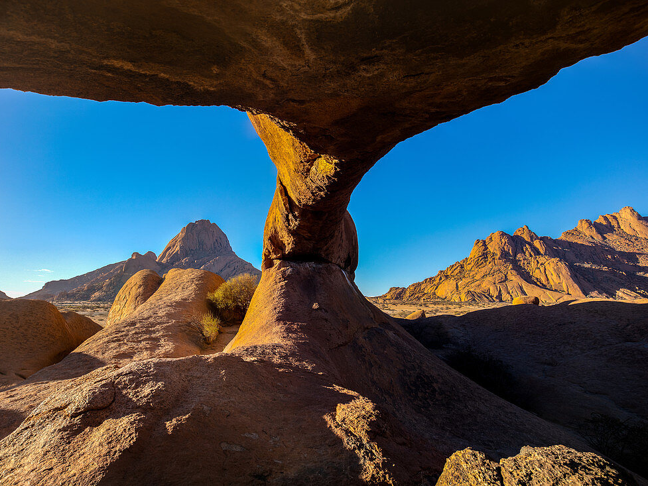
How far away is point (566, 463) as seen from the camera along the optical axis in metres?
2.24

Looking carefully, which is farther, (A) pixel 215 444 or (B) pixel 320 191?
(B) pixel 320 191

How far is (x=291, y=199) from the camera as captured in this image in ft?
23.5

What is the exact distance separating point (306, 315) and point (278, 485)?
4.54m

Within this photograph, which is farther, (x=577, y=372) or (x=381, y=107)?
(x=577, y=372)

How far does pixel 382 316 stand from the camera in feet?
27.8

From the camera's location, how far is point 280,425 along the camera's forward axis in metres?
2.72

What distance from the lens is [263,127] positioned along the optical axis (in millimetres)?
6194

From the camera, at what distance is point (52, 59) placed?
2.02 meters

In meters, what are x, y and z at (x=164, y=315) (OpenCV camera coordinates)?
(-5.73, 2.57, 10.11)

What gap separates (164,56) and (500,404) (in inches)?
294

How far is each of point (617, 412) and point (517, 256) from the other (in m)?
64.2

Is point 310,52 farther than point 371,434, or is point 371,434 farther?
point 371,434

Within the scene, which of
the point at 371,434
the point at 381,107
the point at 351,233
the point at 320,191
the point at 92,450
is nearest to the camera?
the point at 92,450

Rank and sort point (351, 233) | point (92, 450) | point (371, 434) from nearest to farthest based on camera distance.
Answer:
point (92, 450) < point (371, 434) < point (351, 233)

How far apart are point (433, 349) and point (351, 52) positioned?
1105cm

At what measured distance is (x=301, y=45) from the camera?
7.07ft

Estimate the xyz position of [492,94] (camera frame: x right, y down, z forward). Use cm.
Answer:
(167, -148, 290)

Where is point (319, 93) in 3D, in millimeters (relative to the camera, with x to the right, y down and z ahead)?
(-55, -1492, 2856)

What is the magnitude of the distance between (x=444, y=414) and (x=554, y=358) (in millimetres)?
6332

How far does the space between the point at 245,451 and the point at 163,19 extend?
3.18 meters

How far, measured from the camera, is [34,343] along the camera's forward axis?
818cm

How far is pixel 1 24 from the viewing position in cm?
167
